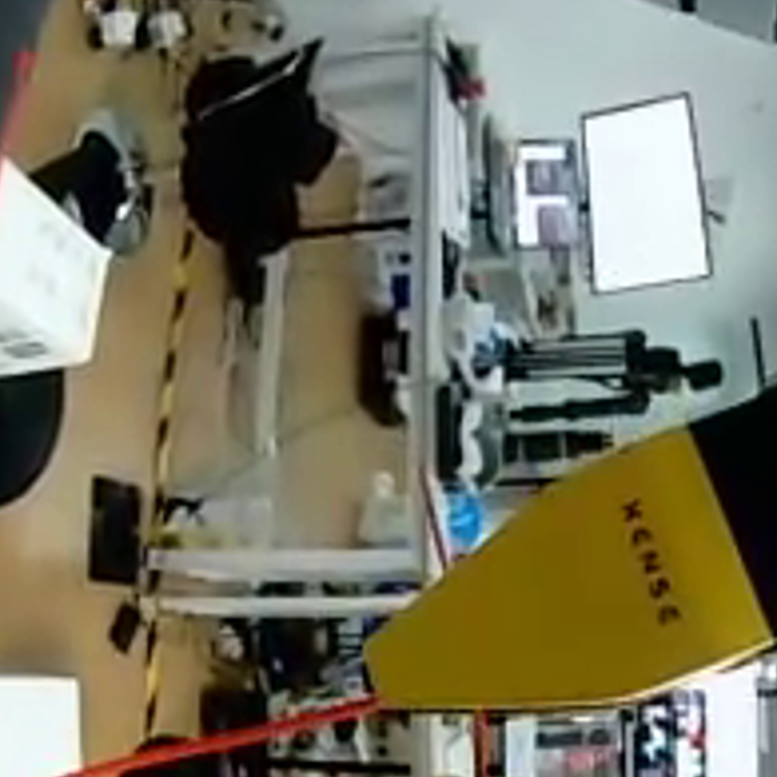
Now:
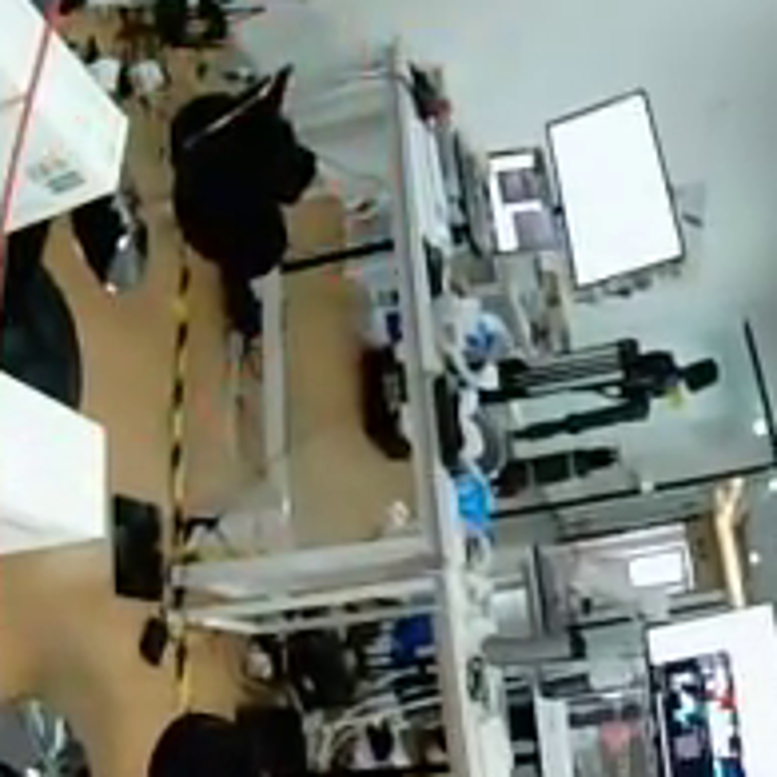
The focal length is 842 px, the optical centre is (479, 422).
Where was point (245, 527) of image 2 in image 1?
[227, 513]
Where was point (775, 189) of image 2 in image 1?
out of view
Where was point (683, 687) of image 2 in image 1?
[655, 721]
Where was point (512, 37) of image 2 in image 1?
[555, 16]
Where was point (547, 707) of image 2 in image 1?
[518, 725]
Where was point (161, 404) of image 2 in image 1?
[151, 380]
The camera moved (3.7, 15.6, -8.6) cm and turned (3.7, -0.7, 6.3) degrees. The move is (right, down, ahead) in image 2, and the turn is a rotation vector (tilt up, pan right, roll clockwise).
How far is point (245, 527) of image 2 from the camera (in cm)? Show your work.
In image 1: (227, 513)
Lens distortion: too large to triangulate
Depth by eye ≈ 216.4 cm
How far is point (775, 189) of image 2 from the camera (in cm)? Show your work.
In image 1: out of view, so can't triangulate
Depth by eye ≈ 448.0 cm
